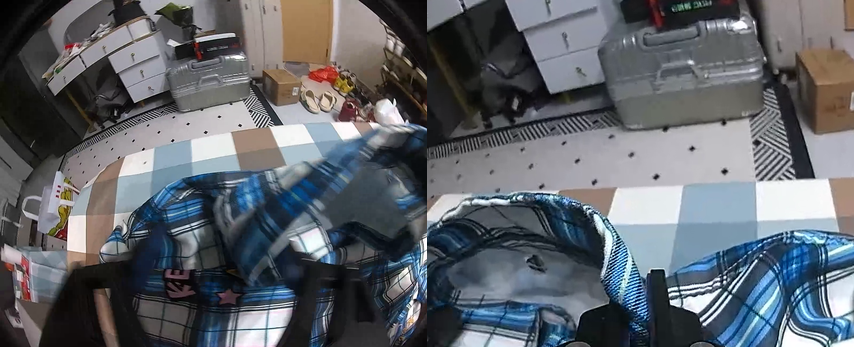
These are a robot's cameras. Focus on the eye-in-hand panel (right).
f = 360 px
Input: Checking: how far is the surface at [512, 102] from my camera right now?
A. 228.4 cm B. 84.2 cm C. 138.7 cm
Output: C
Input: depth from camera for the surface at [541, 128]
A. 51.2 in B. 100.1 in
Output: A
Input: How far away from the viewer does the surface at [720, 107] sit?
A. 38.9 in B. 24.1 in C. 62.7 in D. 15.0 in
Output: A
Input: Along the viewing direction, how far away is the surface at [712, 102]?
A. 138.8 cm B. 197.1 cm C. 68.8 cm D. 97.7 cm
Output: D
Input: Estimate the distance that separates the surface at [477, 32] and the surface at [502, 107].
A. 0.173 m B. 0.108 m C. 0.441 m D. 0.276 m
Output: C
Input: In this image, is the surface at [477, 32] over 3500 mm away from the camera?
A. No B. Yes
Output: A
